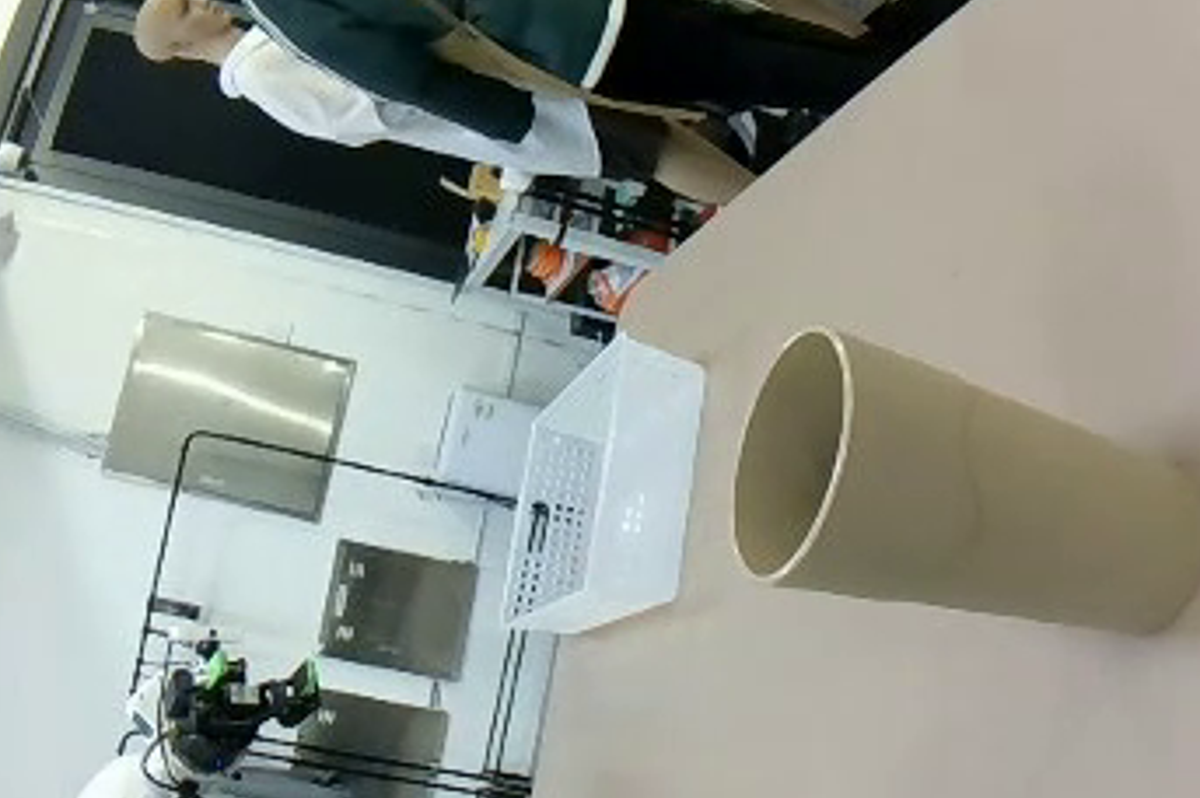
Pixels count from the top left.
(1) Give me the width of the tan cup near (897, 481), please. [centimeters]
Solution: Something like 7.0 centimetres.
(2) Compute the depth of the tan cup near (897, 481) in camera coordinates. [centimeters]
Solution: Roughly 37.6 centimetres.
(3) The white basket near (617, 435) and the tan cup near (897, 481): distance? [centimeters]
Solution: ~58.6 centimetres
